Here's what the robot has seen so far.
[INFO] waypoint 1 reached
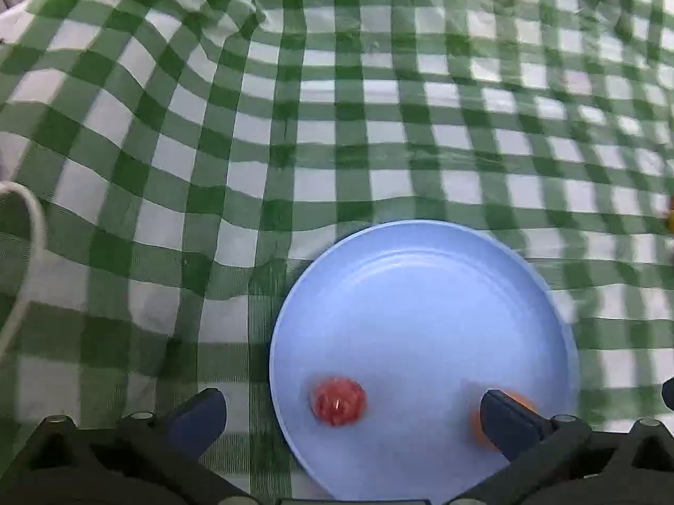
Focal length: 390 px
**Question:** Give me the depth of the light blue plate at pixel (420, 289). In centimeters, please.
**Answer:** 26.7 cm

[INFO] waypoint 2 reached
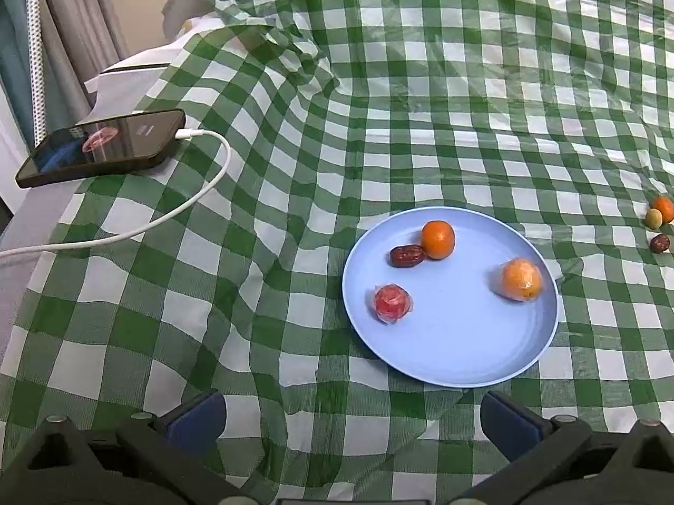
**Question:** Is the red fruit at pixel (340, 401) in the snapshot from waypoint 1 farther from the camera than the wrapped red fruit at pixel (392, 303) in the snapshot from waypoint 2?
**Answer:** no

